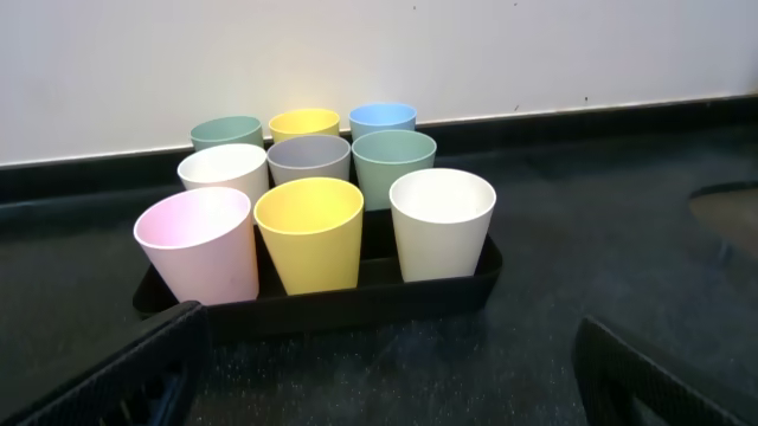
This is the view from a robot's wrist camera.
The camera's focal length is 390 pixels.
the yellow cup located at 309,211 measured width - 6.4 centimetres
the white cup located at 443,199 measured width - 6.1 centimetres
the white cup located at 443,199 depth estimate - 29.8 centimetres
